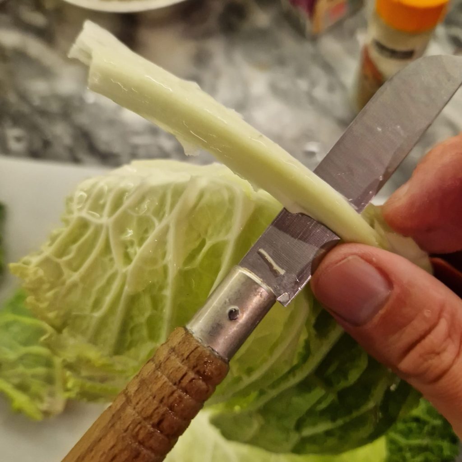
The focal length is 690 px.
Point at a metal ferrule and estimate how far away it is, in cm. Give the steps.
Location: (232, 312)
Edge pixels: (206, 345), (258, 279)
Apparent size = √((258 − 206)² + (345 − 279)²) = 84 px
Actual size ≈ 2.1 cm
Depth = focal length × actual size ÷ apparent size = 690 × 2.1 ÷ 84 = 17.2 cm
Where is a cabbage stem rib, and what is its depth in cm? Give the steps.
Location: (212, 130)
Edge pixels: (76, 42), (376, 241)
Apparent size = √((376 − 76)² + (241 − 42)²) = 360 px
Actual size ≈ 9.4 cm
Depth = focal length × actual size ÷ apparent size = 690 × 9.4 ÷ 360 = 18.0 cm
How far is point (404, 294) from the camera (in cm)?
18.3
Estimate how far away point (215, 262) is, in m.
0.20
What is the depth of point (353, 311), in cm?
18.7
